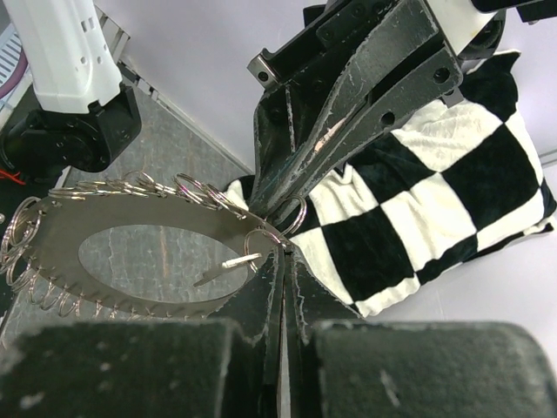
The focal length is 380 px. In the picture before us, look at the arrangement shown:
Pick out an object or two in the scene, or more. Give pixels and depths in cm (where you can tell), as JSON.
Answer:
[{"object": "checkered pillow", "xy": [444, 201], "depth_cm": 68.1}, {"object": "keyring", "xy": [62, 212]}, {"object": "key", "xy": [226, 266]}]

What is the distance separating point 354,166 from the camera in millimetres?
739

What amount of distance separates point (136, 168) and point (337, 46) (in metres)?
0.44

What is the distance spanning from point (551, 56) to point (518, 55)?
6.9 centimetres

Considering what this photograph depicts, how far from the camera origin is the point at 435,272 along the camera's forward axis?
754 mm

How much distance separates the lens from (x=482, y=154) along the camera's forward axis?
66.5cm

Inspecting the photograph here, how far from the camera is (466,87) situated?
26.63 inches

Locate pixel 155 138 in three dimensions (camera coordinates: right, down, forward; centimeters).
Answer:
(-19.9, -11.5, 61.4)

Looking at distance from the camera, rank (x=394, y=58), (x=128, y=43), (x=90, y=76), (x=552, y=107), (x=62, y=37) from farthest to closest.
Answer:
1. (x=552, y=107)
2. (x=128, y=43)
3. (x=90, y=76)
4. (x=62, y=37)
5. (x=394, y=58)

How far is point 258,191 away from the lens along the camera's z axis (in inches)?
7.12

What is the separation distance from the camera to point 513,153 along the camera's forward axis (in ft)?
2.19

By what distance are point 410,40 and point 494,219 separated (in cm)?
65.3

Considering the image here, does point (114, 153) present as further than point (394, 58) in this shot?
Yes

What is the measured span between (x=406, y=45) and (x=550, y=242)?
79.1cm

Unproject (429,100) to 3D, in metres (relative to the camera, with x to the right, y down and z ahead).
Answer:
(0.075, -0.053, 0.183)

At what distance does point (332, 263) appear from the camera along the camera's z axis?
69.6 cm

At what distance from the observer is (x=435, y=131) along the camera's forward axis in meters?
0.70
